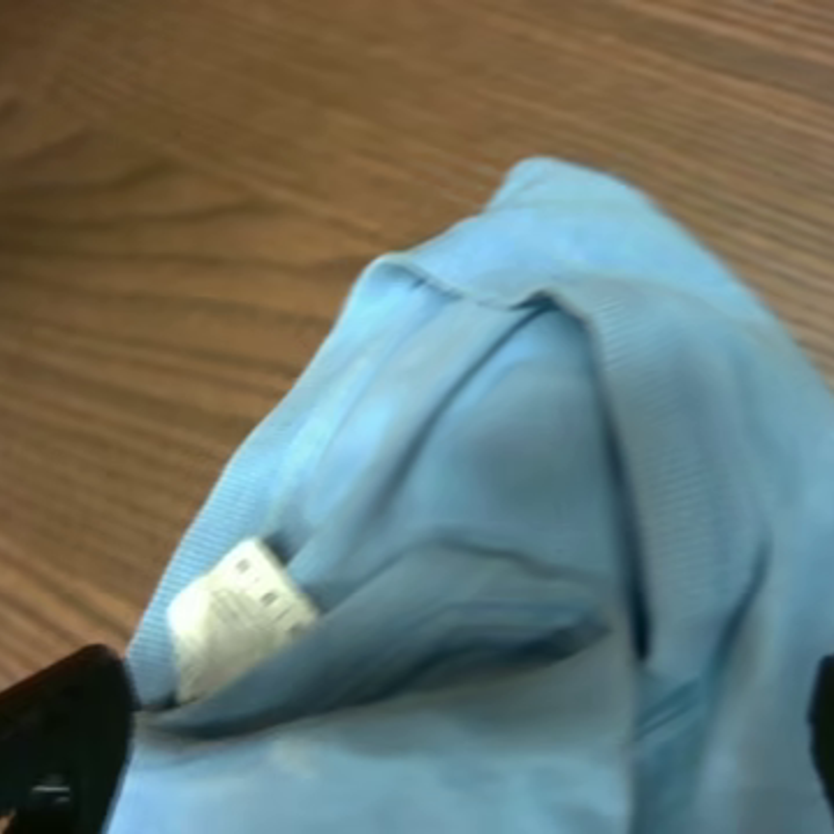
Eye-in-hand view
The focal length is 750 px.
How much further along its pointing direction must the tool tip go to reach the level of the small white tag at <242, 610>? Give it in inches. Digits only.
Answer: 2.2
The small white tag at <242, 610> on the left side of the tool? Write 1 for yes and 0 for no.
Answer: 1
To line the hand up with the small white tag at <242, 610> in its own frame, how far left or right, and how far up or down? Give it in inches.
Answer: left 1.9 and down 1.3
